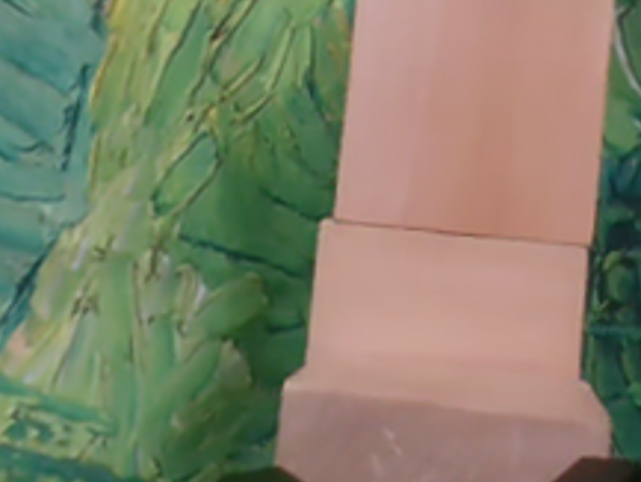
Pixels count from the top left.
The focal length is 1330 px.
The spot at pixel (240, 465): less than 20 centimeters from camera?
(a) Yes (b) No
(b)
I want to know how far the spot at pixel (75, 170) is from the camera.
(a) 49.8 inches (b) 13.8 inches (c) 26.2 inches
(b)
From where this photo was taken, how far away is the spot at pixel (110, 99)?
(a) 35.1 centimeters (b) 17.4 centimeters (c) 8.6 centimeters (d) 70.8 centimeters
(a)
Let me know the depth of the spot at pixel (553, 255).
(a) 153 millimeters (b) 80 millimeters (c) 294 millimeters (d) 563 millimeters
(c)
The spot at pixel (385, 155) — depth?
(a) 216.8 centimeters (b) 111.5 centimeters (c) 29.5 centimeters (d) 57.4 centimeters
(c)
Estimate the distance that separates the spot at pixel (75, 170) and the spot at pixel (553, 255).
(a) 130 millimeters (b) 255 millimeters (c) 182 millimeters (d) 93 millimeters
(a)
